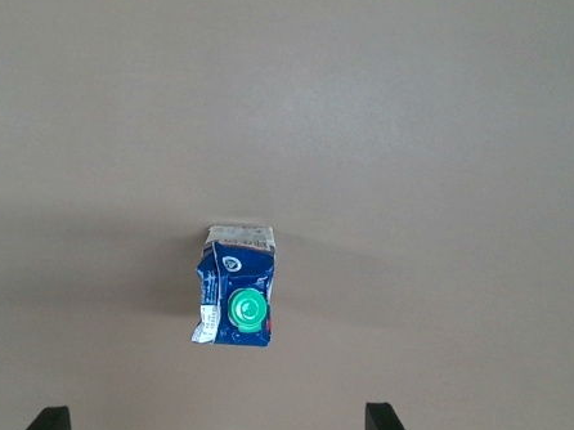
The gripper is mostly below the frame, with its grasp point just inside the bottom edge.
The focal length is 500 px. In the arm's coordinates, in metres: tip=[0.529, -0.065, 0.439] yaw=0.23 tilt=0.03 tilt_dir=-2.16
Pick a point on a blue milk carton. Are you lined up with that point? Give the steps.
Blue milk carton: at (236, 271)
Going straight down, the gripper lands at: (242, 258)
Offset right in the image ≈ -0.005 m
Offset up in the image ≈ -0.008 m
Image right, in the arm's axes = (cos(yaw), sin(yaw)) = (cos(0.23), sin(0.23)) = (0.974, 0.228)
Image up, in the arm's axes = (-sin(yaw), cos(yaw)) = (-0.228, 0.974)
Move = offset right × image right + offset up × image up = -0.005 × (0.974, 0.228) + (-0.008) × (-0.228, 0.974) = (-0.003, -0.009) m
Target = tip + move = (0.529, -0.065) + (-0.003, -0.009) = (0.526, -0.074) m
Distance to move = √((-0.003)² + (-0.009)²) = 0.009 m
Lined up (within 0.02 m)? 0.009 < 0.02, so yes
